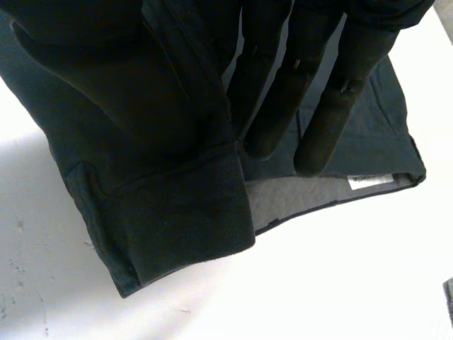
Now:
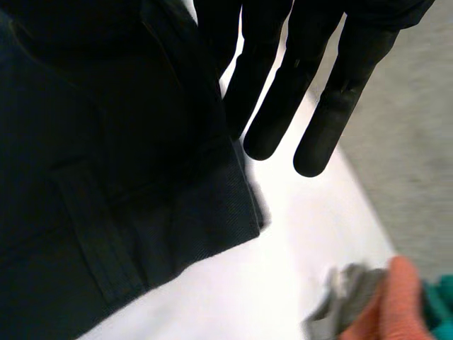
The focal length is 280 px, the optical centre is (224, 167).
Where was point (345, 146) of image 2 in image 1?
out of view
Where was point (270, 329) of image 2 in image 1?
[411, 280]
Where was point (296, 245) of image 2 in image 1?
[437, 206]
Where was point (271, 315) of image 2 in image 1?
[413, 268]
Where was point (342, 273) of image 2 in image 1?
out of view
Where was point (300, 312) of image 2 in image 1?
[441, 273]
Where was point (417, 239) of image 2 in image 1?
out of view
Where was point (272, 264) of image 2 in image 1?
[414, 220]
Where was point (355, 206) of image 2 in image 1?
out of view
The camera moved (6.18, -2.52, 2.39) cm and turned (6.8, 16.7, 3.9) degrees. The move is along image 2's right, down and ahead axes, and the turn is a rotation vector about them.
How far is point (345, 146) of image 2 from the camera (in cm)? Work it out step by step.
Same point in image 1: out of view, so can't triangulate
Depth by eye: about 66.6 cm
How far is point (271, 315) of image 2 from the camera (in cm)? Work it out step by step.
Same point in image 1: (413, 268)
Lens distortion: small
With the camera's turn undone = (413, 268) rotated by (-6.8, -16.7, -3.9) degrees = (323, 281)
Shift in x = 323 - 271 = 52 px
Pixels from centre = 323 - 224 = 99 px
Depth = (focal length * move right - pixels from centre * move ahead) / shift = (280 * 6.18 - 99 * 2.39) / 52 = (1730.4 - 236.61) / 52 = 1493.79 / 52 = 28.7 cm
